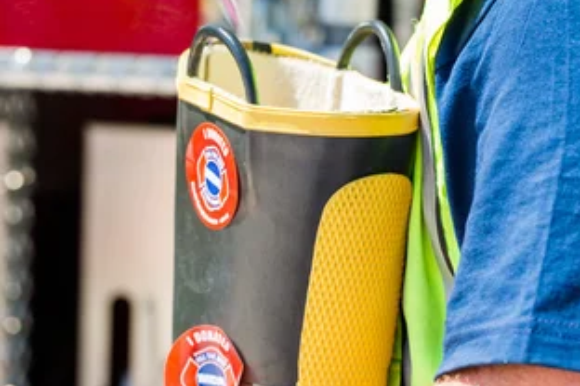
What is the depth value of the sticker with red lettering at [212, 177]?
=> around 1.57 m
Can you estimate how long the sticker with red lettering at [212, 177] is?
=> around 0.07 m
